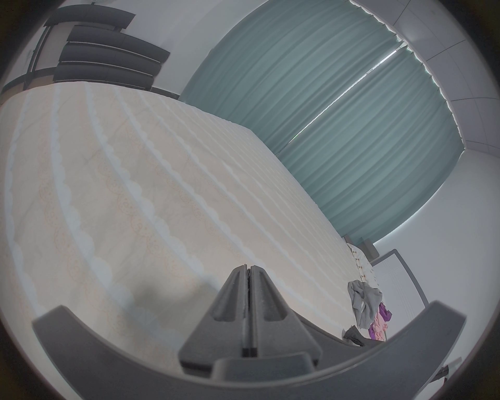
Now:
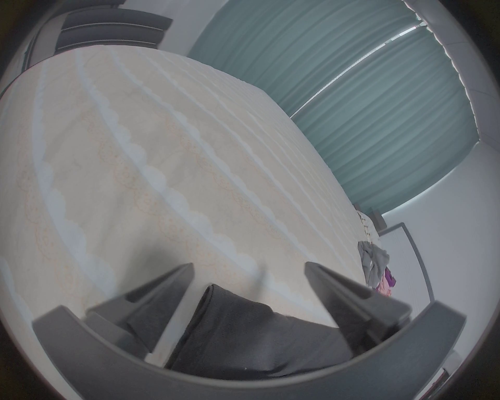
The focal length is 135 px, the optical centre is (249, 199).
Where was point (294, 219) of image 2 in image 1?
hidden
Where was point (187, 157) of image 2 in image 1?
[135, 244]
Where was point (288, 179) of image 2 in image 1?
[261, 241]
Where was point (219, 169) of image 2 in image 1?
[170, 253]
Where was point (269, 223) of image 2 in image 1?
hidden
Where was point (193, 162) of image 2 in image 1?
[142, 249]
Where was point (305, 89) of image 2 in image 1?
[291, 127]
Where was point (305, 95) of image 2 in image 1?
[292, 133]
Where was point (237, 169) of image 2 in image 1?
[194, 248]
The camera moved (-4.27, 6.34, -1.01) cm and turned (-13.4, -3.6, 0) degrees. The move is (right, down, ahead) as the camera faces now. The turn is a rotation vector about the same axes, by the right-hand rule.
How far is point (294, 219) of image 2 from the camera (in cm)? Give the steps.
In image 1: hidden, so can't triangulate
Depth ~ 22.1 cm
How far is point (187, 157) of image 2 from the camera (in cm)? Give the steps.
In image 1: (135, 244)
Lens distortion: too large to triangulate
Depth ~ 13.3 cm
